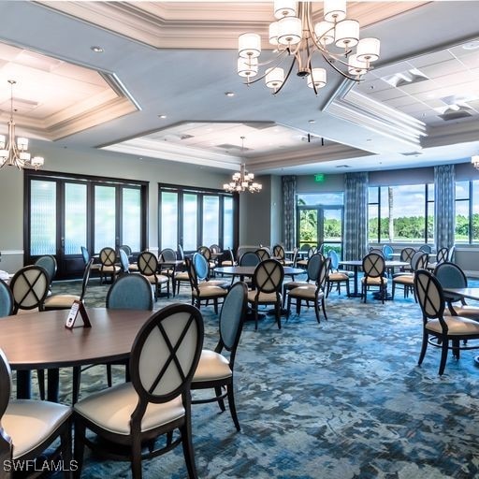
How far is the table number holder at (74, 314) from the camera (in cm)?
249.8
